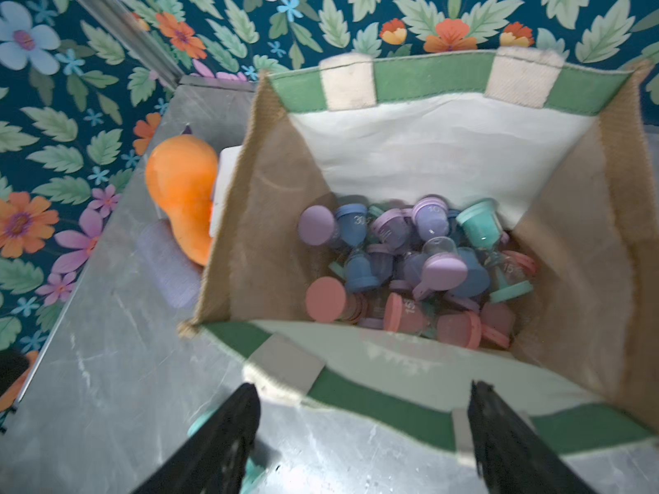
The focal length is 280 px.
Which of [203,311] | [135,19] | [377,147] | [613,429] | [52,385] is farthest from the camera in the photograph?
[135,19]

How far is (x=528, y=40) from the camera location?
304 mm

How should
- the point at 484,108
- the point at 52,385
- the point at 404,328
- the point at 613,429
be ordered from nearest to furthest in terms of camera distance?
the point at 613,429, the point at 484,108, the point at 404,328, the point at 52,385

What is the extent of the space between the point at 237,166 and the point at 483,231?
0.254 meters

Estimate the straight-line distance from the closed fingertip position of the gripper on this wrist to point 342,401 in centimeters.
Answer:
6.4

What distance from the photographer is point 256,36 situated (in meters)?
0.457

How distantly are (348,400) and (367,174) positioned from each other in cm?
21.5

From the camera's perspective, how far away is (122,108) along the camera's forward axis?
23.76 inches

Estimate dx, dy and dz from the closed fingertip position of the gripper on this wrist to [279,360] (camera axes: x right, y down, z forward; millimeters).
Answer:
(-41, 12, 71)

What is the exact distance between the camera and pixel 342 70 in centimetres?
18.7

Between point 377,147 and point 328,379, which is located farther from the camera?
point 377,147

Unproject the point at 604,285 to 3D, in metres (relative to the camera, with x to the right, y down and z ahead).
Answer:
(0.168, 0.022, 0.157)

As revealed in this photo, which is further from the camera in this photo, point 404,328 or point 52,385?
point 52,385

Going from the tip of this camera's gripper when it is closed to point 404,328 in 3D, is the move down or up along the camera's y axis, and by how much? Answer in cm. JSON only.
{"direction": "down", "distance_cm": 3.0}

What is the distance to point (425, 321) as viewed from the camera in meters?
0.296

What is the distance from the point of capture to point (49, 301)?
1.891ft

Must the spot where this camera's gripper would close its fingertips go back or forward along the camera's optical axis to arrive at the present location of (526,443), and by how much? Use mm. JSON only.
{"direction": "back", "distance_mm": 27}

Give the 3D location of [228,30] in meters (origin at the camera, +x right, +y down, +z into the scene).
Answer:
(-0.167, -0.338, 0.472)

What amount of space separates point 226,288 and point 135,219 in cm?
46.5

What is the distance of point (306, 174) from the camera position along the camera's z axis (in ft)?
0.930

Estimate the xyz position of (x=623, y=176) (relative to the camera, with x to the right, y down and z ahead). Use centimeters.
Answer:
(16.3, -3.6, 14.0)

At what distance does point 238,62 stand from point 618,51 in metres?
0.565

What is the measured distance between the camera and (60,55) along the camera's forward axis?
1.667 ft

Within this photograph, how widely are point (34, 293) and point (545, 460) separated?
0.771 metres

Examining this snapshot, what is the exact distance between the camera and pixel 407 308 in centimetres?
28.9

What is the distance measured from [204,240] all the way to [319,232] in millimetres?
208

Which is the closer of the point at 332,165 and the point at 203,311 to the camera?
the point at 203,311
